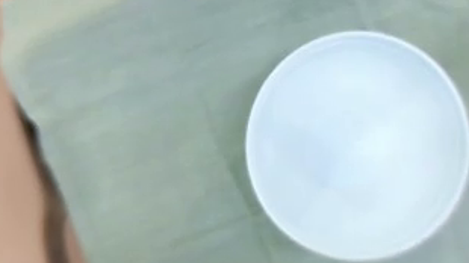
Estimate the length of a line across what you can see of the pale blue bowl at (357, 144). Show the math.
Actual size ~ 12.2 cm
Edge pixels: (359, 30), (359, 262)
Size in pixels = 262 - 30 = 232 px
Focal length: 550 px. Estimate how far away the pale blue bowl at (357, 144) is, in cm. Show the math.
Depth = focal length * actual size / size in pixels = 550 * 12.2 / 232 = 28.9 cm
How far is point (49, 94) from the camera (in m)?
0.302
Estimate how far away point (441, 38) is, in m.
0.334
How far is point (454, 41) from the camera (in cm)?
33.5
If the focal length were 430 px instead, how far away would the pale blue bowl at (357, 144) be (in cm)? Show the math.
Depth = focal length * actual size / size in pixels = 430 * 12.2 / 232 = 22.6 cm
